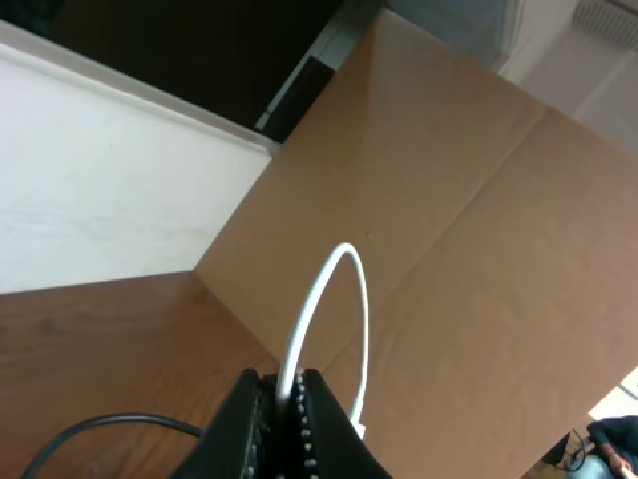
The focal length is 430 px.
The distance from the camera to the surface at <182, 71> is 73 cm.
Measured point to point, the surface at <437, 155> and the surface at <182, 71> are 52 cm apart.
From where the picture was taken, the surface at <44, 262> is about 65 cm away.
Looking through the camera, the surface at <237, 152> is about 88 cm away.
The z-distance from the camera to the surface at <437, 155> is 90 cm.
Ranking the surface at <491, 77> and the surface at <103, 334> by depth, the farther comes out as the surface at <491, 77>.
In the real scene, the surface at <44, 262> and the surface at <491, 77> are separated by 87 cm, point to point.
